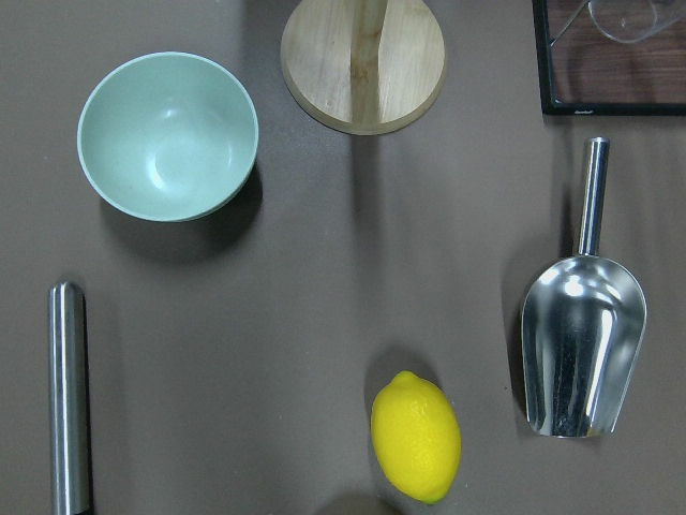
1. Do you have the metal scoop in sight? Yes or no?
yes
